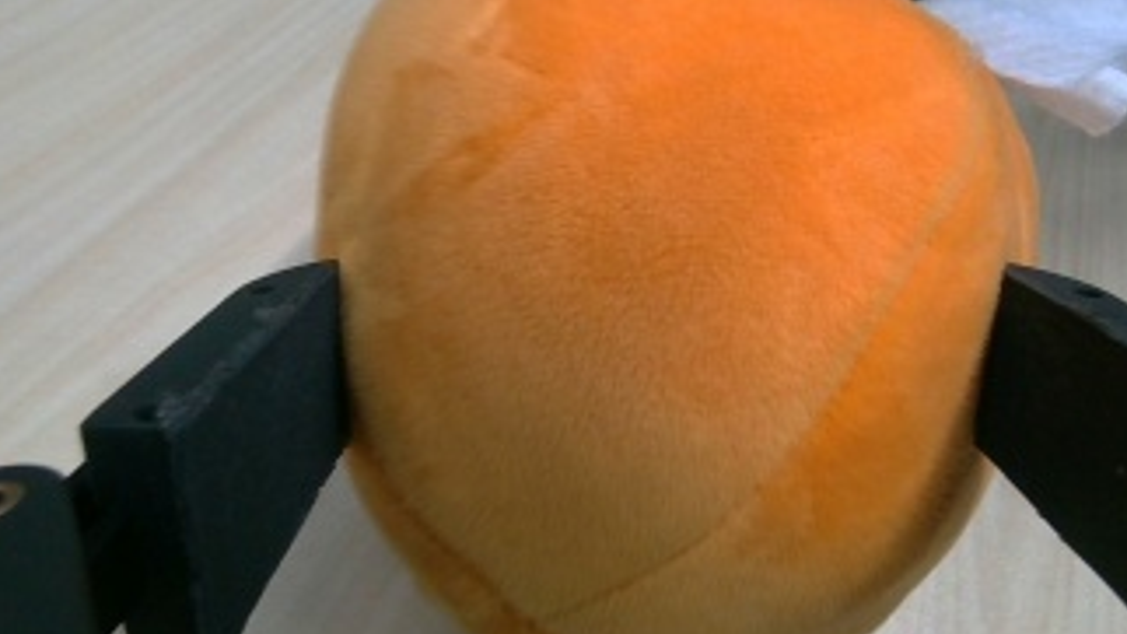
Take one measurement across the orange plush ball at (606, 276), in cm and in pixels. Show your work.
Actual size ~ 7.6 cm
Opposite edges: (341, 276), (999, 276)
Size in pixels = 999 - 341 = 658 px
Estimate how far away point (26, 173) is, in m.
0.186
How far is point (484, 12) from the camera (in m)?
0.083
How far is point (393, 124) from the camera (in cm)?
8.4
